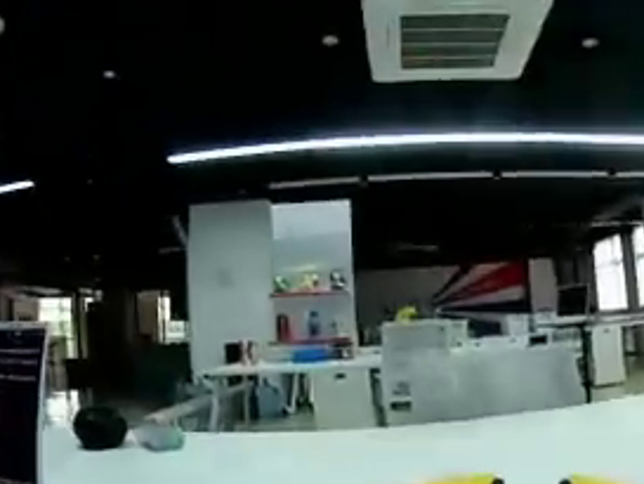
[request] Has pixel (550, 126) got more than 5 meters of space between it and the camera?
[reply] no
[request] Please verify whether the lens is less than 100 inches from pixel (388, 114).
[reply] no
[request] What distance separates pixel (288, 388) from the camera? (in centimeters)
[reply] 522.5 centimeters from the camera.
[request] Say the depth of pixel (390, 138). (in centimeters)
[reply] The depth is 399.7 centimeters.
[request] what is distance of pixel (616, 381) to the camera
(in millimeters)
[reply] About 4774 millimeters.
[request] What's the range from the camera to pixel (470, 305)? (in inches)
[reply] The depth is 201.9 inches.
